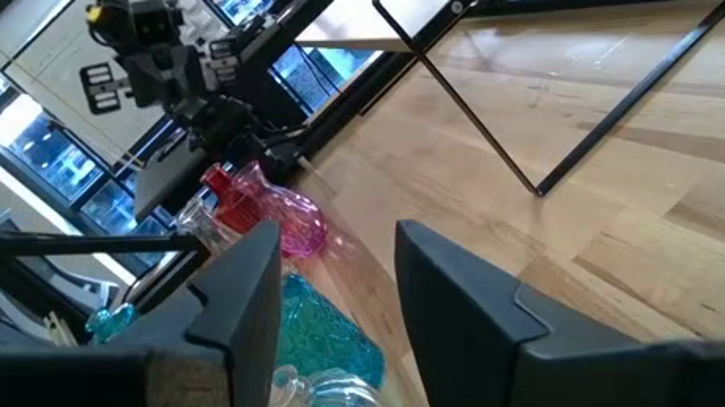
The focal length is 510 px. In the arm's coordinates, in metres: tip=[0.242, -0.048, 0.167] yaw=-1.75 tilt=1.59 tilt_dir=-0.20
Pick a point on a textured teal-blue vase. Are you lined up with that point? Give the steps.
Textured teal-blue vase: pixel (323, 343)
Going straight down, the gripper lands: below the image
Gap right in the image ~ -0.104 m
Gap up in the image ~ 0.171 m
Image right, in the arm's axes = (cos(yaw), sin(yaw)) = (cos(-1.75), sin(-1.75)) = (-0.178, -0.984)
Image up, in the arm's axes = (-sin(yaw), cos(yaw)) = (0.984, -0.178)
Move = gap right * image right + gap up * image up = -0.104 * (-0.178, -0.984) + 0.171 * (0.984, -0.178) = (0.187, 0.072) m
Target = tip + move = (0.242, -0.048) + (0.187, 0.072) = (0.429, 0.024) m
Length of the move = sqrt(0.187**2 + 0.072**2) = 0.200 m
Lined up (within 0.02 m)? 0.200 >= 0.02, so no
